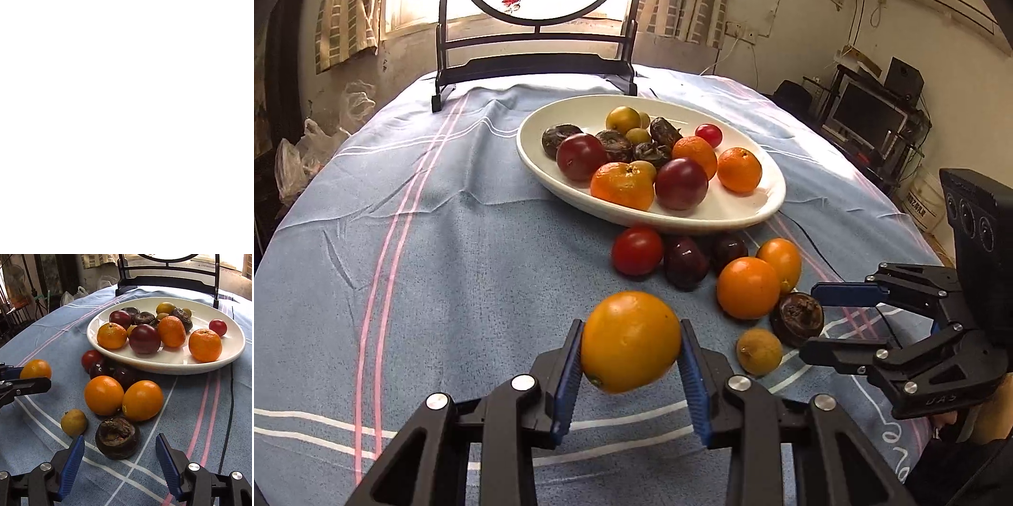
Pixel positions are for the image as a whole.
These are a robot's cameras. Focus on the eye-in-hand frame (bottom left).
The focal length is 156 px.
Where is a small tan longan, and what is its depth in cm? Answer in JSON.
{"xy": [73, 422], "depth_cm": 13.7}
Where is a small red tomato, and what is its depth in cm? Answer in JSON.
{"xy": [218, 327], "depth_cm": 19.6}
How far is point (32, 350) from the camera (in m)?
0.29
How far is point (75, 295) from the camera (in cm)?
117.2
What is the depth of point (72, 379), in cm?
20.2
